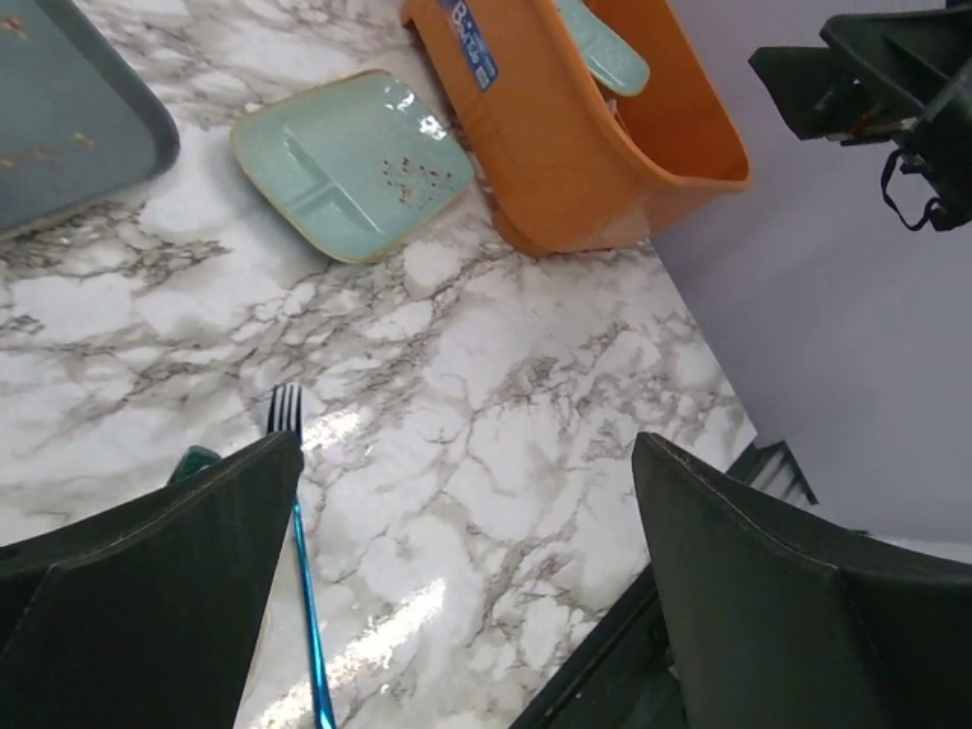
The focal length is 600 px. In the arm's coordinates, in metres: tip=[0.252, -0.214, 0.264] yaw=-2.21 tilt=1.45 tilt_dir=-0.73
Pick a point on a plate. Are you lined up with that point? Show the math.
Plate: at (353, 155)
Spot straight below the gripper: (203, 595)
Offset right in the picture: about 0.030 m
Offset up in the picture: about 0.350 m
Picture right, in the arm's axes = (cos(yaw), sin(yaw)) = (cos(-2.21), sin(-2.21)) = (-0.597, -0.803)
Picture up, in the arm's axes = (-sin(yaw), cos(yaw)) = (0.803, -0.597)
Move = offset right * picture right + offset up * picture up = 0.030 * (-0.597, -0.803) + 0.350 * (0.803, -0.597) = (0.263, -0.233) m
Target = tip + move = (0.252, -0.214) + (0.263, -0.233) = (0.515, -0.447) m
Distance to move = sqrt(0.263^2 + (-0.233)^2) = 0.351 m
Lined up (within 0.02 m)? 0.351 >= 0.02, so no
